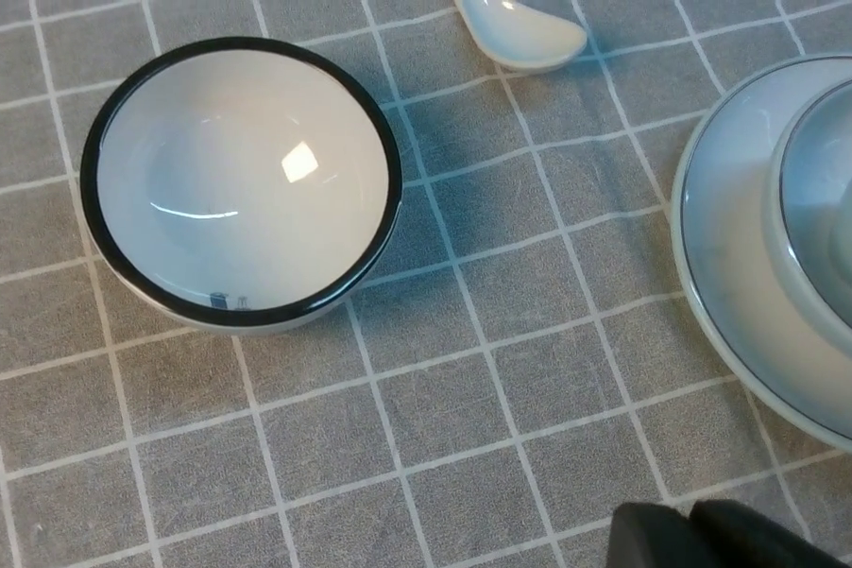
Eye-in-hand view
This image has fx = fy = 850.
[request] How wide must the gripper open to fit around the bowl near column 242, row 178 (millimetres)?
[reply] 112
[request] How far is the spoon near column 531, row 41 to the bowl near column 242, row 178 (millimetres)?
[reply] 145
